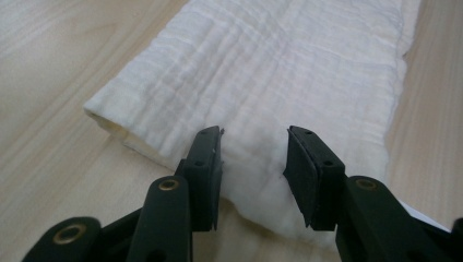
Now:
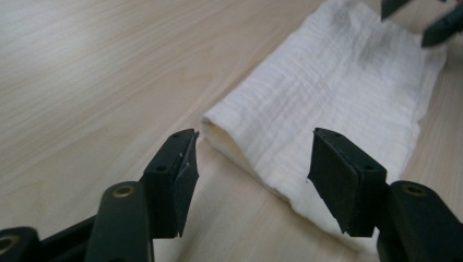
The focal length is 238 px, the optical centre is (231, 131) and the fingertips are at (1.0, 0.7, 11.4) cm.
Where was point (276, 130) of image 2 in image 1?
[208, 105]
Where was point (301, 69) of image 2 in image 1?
[239, 7]
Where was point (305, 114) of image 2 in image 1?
[250, 73]
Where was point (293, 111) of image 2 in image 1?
[231, 73]
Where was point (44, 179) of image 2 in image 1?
out of view
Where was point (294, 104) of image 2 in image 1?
[232, 61]
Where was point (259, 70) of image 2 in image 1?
[176, 19]
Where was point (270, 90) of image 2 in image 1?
[191, 47]
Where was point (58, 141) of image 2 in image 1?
out of view
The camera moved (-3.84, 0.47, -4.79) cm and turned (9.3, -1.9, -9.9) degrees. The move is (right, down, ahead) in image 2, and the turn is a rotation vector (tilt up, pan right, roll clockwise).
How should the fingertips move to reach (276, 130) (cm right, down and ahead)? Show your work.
Match in image 1: (208, 105)
Lens distortion: small
Corrected for the turn = (208, 105) rotated by (-9.3, 1.9, 9.9) degrees = (217, 141)
Shift in x = 217 - 276 = -59 px
Pixels from centre = 217 - 231 = -14 px
Depth = (focal length · move right - pixels from centre · move ahead) / shift = (238 · (-3.84) - (-14) · (-4.79)) / (-59) = (-913.92 - 67.06) / (-59) = -980.98 / (-59) = 16.6 cm
Right of the camera = (x - centre x) · depth / focal length = (276 - 231) · 16.6 / 238 = 3.1 cm
Down from the camera = (y - centre y) · depth / focal length = (130 - 131) · 16.6 / 238 = -0.1 cm
From the fingertips = (right, down, depth) - fingertips = (3.1, -0.1, 16.6) - (1.0, 0.7, 11.4) = (2.1, -0.8, 5.2) cm
Would the fingertips close on that exact spot? no
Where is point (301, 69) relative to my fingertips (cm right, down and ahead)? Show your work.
Match in image 1: (239, 7)
Lens distortion: small
Corrected for the turn = (239, 7) rotated by (-9.3, 1.9, 9.9) degrees = (263, 56)
Shift in x = 263 - 301 = -38 px
Pixels from centre = 263 - 231 = 32 px
Depth = (focal length · move right - pixels from centre · move ahead) / shift = (238 · (-3.84) - 32 · (-4.79)) / (-38) = (-913.92 - (-153.28)) / (-38) = -760.64 / (-38) = 20.0 cm
Right of the camera = (x - centre x) · depth / focal length = (301 - 231) · 20.0 / 238 = 5.9 cm
Down from the camera = (y - centre y) · depth / focal length = (69 - 131) · 20.0 / 238 = -5.2 cm
From the fingertips = (right, down, depth) - fingertips = (5.9, -5.2, 20.0) - (1.0, 0.7, 11.4) = (4.9, -5.9, 8.6) cm
Would the fingertips close on that exact spot? no
